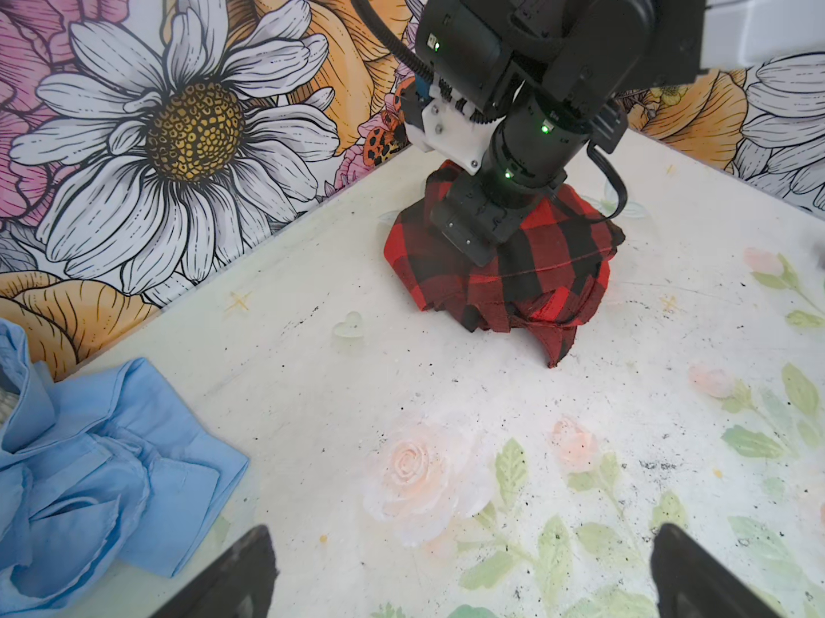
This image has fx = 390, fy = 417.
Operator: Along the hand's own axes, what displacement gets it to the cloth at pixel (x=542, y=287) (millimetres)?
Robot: right by 73, then down by 37, then forward by 271
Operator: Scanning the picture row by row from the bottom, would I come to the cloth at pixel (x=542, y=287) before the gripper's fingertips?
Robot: No.
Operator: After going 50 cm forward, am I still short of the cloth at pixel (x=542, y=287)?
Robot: No.
